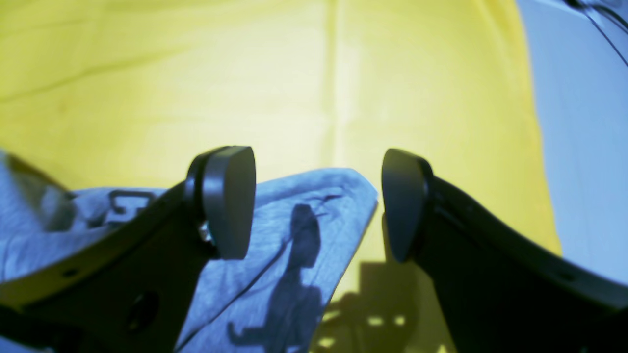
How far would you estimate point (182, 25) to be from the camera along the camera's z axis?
265 mm

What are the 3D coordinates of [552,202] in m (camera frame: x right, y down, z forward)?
(0.233, 0.025, 0.262)

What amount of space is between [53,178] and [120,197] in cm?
7.2

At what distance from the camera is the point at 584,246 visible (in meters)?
0.250

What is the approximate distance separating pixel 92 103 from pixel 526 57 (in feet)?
1.487

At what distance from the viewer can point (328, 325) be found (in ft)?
0.669

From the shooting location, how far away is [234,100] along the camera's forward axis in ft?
0.818

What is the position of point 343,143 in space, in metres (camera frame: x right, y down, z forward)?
(0.026, -0.031, 0.249)

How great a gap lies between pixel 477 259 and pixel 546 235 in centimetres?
25.3

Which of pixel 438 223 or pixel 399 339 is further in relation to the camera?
pixel 399 339

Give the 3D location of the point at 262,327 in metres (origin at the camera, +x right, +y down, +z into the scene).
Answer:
(-0.038, 0.108, 0.193)

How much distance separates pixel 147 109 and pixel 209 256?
0.666ft

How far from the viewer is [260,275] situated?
20.5cm

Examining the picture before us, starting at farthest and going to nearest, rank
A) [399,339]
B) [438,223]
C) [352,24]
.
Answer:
[352,24] → [399,339] → [438,223]

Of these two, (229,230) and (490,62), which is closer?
(229,230)

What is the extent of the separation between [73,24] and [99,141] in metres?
0.129

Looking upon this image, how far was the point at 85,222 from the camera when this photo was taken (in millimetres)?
172

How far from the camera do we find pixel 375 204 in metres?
0.235

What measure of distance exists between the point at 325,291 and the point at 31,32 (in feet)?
1.155

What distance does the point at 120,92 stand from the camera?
9.32 inches

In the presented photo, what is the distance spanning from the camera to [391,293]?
0.709 ft

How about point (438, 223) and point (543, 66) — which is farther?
point (543, 66)

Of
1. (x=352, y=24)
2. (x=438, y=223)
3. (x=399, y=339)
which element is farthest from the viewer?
(x=352, y=24)
